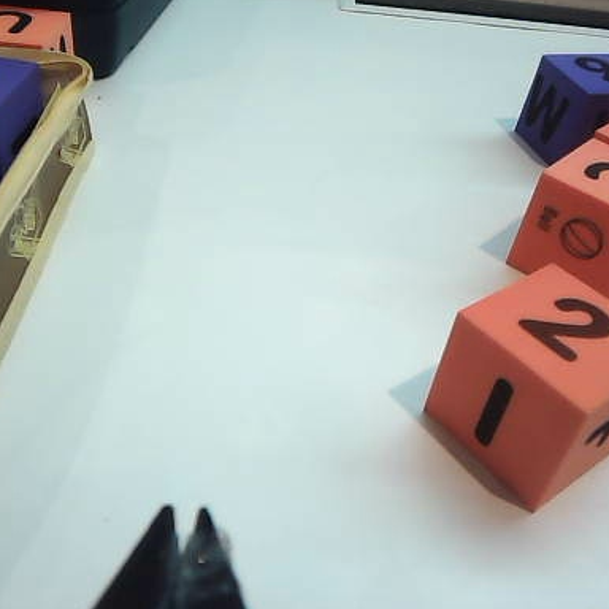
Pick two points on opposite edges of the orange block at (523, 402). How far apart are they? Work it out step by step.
True size ~ 6.9 cm
Edge pixels: (483, 462), (597, 294)
Apparent size = sqrt((597 - 483)**2 + (462 - 294)**2) = 203 px
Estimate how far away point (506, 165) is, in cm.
41.5
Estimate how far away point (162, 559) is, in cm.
8.9
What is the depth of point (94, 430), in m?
0.246
